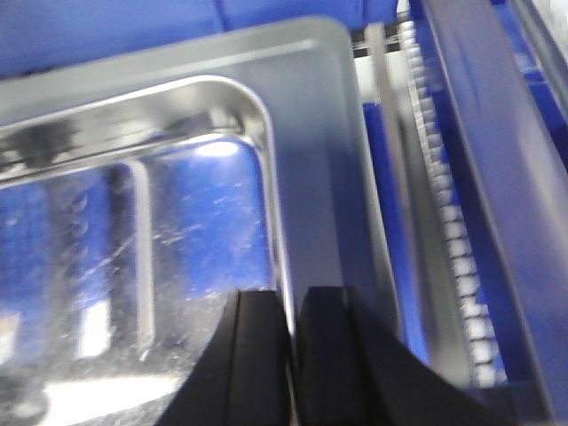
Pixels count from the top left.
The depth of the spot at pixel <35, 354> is 0.259 m.
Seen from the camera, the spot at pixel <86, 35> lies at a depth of 0.267 m.
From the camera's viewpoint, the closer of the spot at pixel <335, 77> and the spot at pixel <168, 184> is the spot at pixel <335, 77>.
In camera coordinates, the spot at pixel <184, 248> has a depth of 0.290 m.
